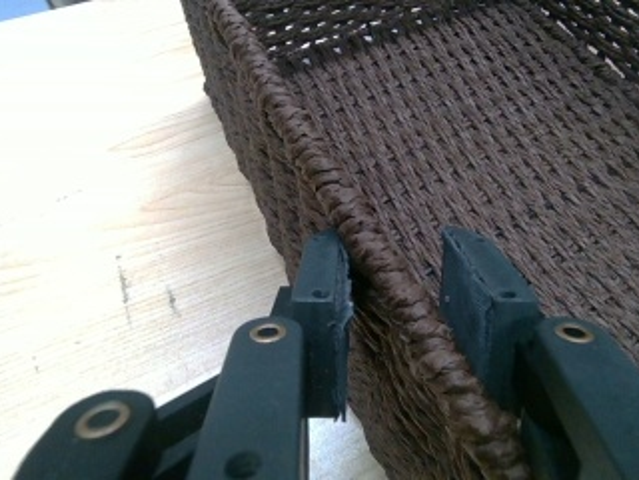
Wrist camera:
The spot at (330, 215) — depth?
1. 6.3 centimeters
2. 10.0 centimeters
2
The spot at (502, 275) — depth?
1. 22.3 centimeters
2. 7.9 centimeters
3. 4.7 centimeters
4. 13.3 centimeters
2
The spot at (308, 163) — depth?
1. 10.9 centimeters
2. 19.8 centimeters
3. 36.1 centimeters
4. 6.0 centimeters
1
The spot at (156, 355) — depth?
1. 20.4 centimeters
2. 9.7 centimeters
1
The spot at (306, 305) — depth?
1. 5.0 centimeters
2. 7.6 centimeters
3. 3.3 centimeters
2
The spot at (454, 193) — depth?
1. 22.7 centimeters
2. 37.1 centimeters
1
